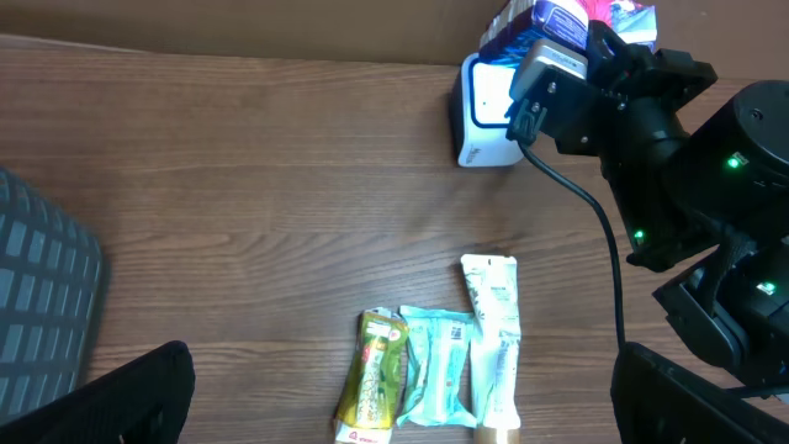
(1) The gripper must shift which way to line up with the pale green plastic packet, left or right? Answer in a sentence.
Solution: For the pale green plastic packet, it's right.
(2) How far sideways must you move the gripper to be aligned with the grey plastic basket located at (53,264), in millimetres? Tell me briefly.
Solution: 288 mm left, more or less.
(3) Approach-axis distance from fingertips to the grey plastic basket, please. Measure in millimetres. Answer in a sentence.
Solution: It's 212 mm.
(4) Would the gripper still be short of the pale green plastic packet after advancing 200 mm in the direction it points?
Solution: yes
